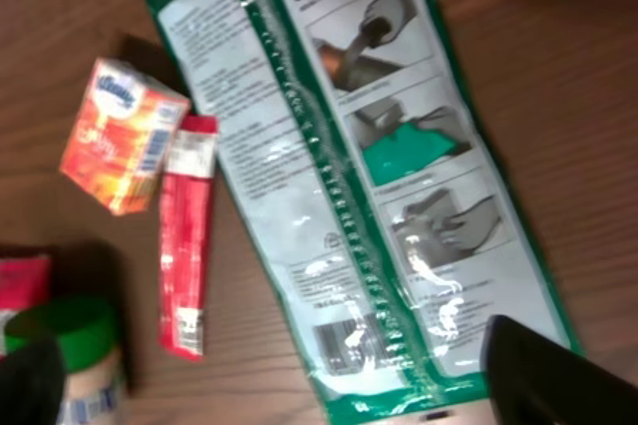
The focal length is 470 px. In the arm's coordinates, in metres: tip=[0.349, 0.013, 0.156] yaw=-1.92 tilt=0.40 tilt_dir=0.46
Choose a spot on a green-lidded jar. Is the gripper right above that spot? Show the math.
Green-lidded jar: pixel (74, 320)
Where the gripper would land: (350, 219)
Offset right in the image: about -0.160 m
Offset up in the image: about -0.070 m
Image right, in the arm's axes = (cos(yaw), sin(yaw)) = (cos(-1.92), sin(-1.92)) = (-0.342, -0.940)
Image up, in the arm's axes = (-sin(yaw), cos(yaw)) = (0.940, -0.342)
Move = offset right * image right + offset up * image up = -0.160 * (-0.342, -0.940) + (-0.070) * (0.940, -0.342) = (-0.011, 0.174) m
Goal = tip + move = (0.349, 0.013) + (-0.011, 0.174) = (0.338, 0.187) m
Distance to move = sqrt((-0.011)^2 + 0.174^2) = 0.174 m
Lined up (within 0.02 m)? 0.174 >= 0.02, so no
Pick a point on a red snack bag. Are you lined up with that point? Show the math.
Red snack bag: pixel (183, 201)
Where the gripper would land: (350, 219)
Offset right in the image: about -0.095 m
Offset up in the image: about 0.004 m
Image right, in the arm's axes = (cos(yaw), sin(yaw)) = (cos(-1.92), sin(-1.92)) = (-0.342, -0.940)
Image up, in the arm's axes = (-sin(yaw), cos(yaw)) = (0.940, -0.342)
Move = offset right * image right + offset up * image up = -0.095 * (-0.342, -0.940) + 0.004 * (0.940, -0.342) = (0.036, 0.088) m
Goal = tip + move = (0.349, 0.013) + (0.036, 0.088) = (0.385, 0.101) m
Distance to move = sqrt(0.036^2 + 0.088^2) = 0.095 m
Lined up (within 0.02 m)? 0.095 >= 0.02, so no
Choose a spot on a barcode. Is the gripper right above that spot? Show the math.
Barcode: pixel (350, 344)
Where the gripper would land: (350, 219)
Offset right in the image: about 0.002 m
Offset up in the image: about -0.070 m
Image right, in the arm's axes = (cos(yaw), sin(yaw)) = (cos(-1.92), sin(-1.92)) = (-0.342, -0.940)
Image up, in the arm's axes = (-sin(yaw), cos(yaw)) = (0.940, -0.342)
Move = offset right * image right + offset up * image up = 0.002 * (-0.342, -0.940) + (-0.070) * (0.940, -0.342) = (-0.066, 0.022) m
Goal = tip + move = (0.349, 0.013) + (-0.066, 0.022) = (0.283, 0.035) m
Distance to move = sqrt((-0.066)^2 + 0.022^2) = 0.070 m
Lined up (within 0.02 m)? 0.070 >= 0.02, so no
